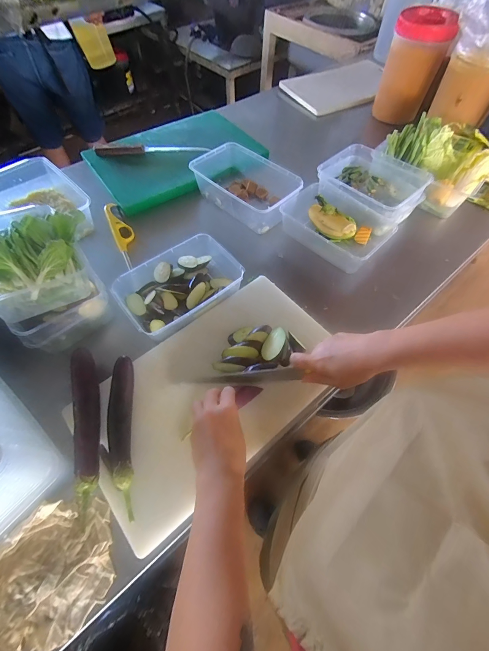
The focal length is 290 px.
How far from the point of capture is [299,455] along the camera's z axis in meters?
1.174

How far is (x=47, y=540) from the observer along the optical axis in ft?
1.249

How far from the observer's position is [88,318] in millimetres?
517

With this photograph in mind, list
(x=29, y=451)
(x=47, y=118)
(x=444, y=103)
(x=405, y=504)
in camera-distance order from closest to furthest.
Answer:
1. (x=405, y=504)
2. (x=29, y=451)
3. (x=444, y=103)
4. (x=47, y=118)

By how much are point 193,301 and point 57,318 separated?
228mm

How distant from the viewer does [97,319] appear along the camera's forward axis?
21.04 inches

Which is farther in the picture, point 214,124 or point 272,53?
point 272,53

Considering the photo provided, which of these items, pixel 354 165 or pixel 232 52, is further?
pixel 232 52

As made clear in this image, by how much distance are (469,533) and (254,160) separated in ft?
2.614

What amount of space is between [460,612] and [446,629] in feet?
0.034

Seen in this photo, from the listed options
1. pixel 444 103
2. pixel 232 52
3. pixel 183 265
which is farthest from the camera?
pixel 232 52

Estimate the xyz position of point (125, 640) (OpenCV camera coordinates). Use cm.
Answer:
(-30.6, 81.1, 74.0)

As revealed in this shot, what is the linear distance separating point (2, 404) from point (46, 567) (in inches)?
8.41

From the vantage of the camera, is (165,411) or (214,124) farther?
(214,124)

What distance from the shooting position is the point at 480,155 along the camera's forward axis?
0.683 m

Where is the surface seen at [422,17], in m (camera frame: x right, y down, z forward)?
(0.504, -0.872, 0.814)

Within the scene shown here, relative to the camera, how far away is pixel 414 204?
0.666 meters

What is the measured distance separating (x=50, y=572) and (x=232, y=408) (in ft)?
1.006

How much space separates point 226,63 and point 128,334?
224.7cm

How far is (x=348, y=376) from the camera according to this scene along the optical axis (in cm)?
39.4

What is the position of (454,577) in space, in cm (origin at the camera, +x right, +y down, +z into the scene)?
(10.7, 12.8, 14.7)

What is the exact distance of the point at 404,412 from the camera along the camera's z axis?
222 mm

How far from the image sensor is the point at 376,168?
73.3 centimetres
